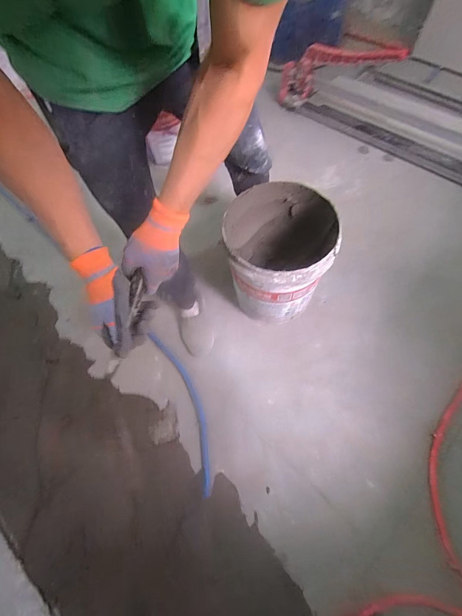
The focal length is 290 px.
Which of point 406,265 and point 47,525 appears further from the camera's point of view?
point 406,265

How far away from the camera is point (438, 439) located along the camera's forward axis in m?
0.77

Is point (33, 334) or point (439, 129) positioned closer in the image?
point (33, 334)

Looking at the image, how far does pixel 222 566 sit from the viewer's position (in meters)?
0.70

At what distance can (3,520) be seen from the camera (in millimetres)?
788

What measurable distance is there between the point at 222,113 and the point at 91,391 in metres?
0.90

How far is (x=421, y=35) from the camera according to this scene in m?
1.44

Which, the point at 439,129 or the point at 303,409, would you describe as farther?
the point at 439,129

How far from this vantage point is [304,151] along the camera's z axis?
1.34 m

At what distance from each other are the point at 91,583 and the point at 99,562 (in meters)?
0.04

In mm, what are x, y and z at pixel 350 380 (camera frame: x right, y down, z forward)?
(370, 224, 885)

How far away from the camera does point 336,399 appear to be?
86.9cm

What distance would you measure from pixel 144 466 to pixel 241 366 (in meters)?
0.41

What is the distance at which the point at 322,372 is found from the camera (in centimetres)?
91.6

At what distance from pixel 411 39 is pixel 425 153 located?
0.79m

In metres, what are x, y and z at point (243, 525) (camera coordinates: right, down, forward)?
(0.031, 0.571, 0.751)

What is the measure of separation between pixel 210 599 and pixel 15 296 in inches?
45.46

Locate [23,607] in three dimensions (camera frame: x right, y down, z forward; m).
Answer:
(-0.480, 0.691, 0.661)

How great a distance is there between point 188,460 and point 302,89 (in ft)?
5.19

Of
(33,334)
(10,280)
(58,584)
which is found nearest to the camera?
(58,584)

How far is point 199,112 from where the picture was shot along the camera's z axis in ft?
1.17

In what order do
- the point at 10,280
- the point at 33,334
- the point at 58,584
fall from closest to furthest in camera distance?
1. the point at 58,584
2. the point at 33,334
3. the point at 10,280

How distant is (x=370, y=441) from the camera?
0.80 meters
